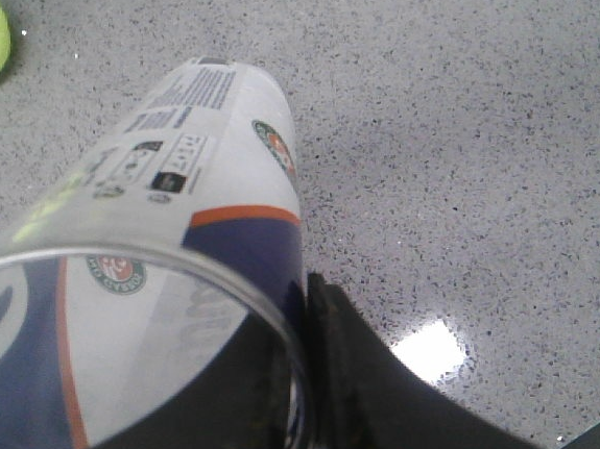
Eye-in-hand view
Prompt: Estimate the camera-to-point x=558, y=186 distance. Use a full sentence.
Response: The z-distance from the camera to point x=558, y=186 is 0.296 m.

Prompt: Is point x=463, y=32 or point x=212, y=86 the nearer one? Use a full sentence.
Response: From the camera's viewpoint, the closer of point x=463, y=32 and point x=212, y=86 is point x=212, y=86.

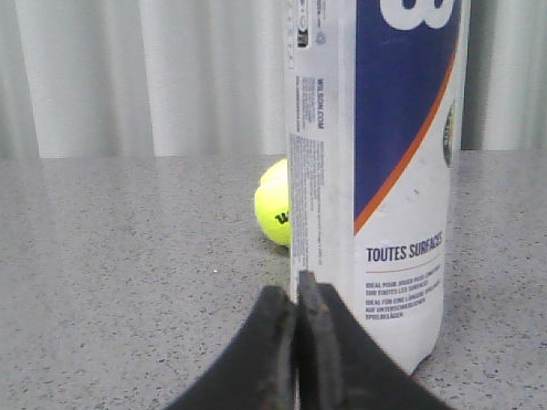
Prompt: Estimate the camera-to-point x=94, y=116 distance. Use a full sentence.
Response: The z-distance from the camera to point x=94, y=116 is 0.677 m.

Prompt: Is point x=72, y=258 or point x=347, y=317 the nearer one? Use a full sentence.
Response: From the camera's viewpoint, the closer of point x=72, y=258 and point x=347, y=317 is point x=347, y=317.

